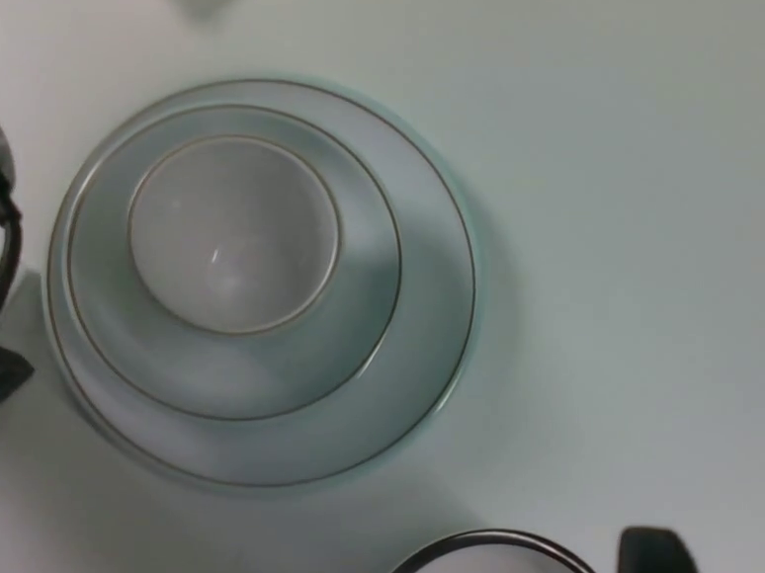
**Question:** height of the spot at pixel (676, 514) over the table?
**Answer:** Its height is 0.0 cm.

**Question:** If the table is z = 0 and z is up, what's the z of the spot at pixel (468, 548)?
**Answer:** It's 5.3 cm up.

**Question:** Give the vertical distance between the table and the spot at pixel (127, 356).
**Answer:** It's 3.9 cm up.

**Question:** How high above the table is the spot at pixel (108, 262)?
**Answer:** Its height is 3.9 cm.

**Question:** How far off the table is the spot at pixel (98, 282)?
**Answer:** It's 3.8 cm up.

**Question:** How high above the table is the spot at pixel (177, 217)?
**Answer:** It's 6.6 cm up.

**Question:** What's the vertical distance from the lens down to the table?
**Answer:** The camera is at 40.4 cm.

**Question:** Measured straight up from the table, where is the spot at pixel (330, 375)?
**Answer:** Its height is 4.6 cm.

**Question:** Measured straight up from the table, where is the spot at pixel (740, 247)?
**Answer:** Its height is 0.0 cm.

